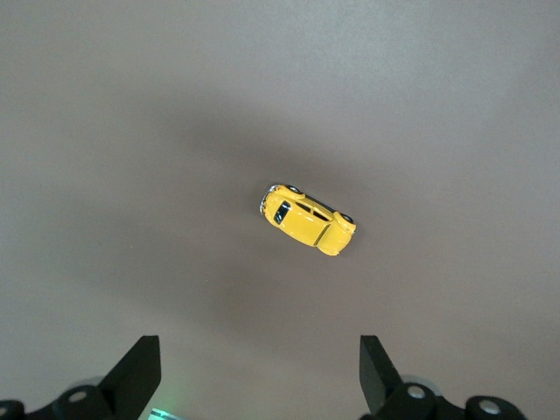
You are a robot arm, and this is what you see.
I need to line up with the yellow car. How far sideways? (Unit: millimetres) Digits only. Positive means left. -42
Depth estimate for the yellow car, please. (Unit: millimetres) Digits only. 357
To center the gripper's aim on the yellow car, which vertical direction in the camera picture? up
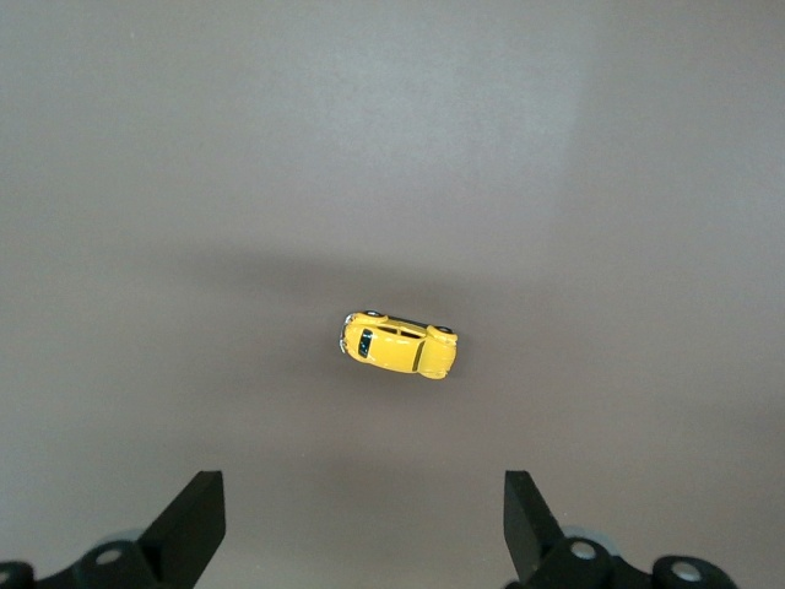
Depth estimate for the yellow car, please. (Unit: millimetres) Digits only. 424
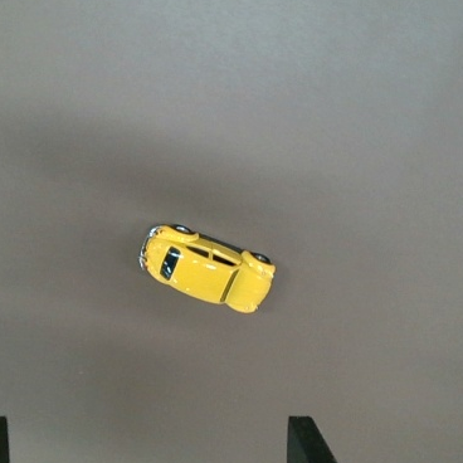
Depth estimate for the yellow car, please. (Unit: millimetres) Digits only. 371
